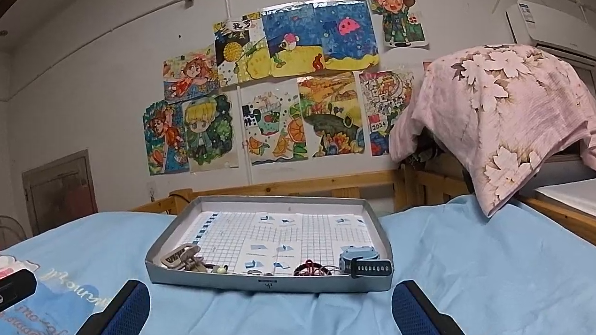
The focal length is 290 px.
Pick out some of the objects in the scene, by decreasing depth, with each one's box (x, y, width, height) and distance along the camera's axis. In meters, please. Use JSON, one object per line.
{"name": "colorful children's drawing", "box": [143, 100, 46, 75], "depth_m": 1.375}
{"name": "colorful children's drawing", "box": [183, 94, 55, 78], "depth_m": 1.310}
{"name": "colorful children's drawing", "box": [163, 45, 56, 57], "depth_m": 1.287}
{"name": "colorful children's drawing", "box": [242, 81, 66, 83], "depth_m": 1.258}
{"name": "colorful children's drawing", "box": [214, 12, 57, 75], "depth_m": 1.220}
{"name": "colorful children's drawing", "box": [298, 72, 66, 85], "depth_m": 1.188}
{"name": "colorful children's drawing", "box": [262, 3, 63, 74], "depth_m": 1.159}
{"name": "colorful children's drawing", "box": [359, 69, 55, 87], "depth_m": 1.127}
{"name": "gray shallow tray", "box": [146, 196, 247, 97], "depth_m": 0.484}
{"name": "blue watch", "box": [339, 246, 53, 32], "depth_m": 0.317}

